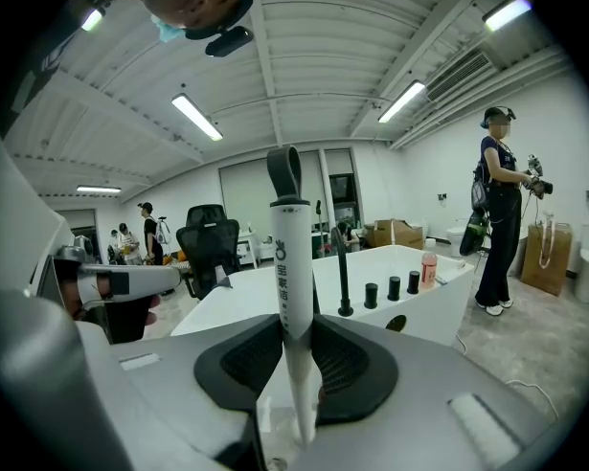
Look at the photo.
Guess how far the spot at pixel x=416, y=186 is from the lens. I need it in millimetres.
Somewhere near 2854 millimetres.
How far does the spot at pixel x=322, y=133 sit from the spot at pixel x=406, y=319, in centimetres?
Around 359.9 centimetres, point to point.
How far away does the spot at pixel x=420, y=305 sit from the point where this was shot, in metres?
0.414 metres or so.
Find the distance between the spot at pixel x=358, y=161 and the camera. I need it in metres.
Approximately 3.128 metres.
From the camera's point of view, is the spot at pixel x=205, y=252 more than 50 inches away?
no
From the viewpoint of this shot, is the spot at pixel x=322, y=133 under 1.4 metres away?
no
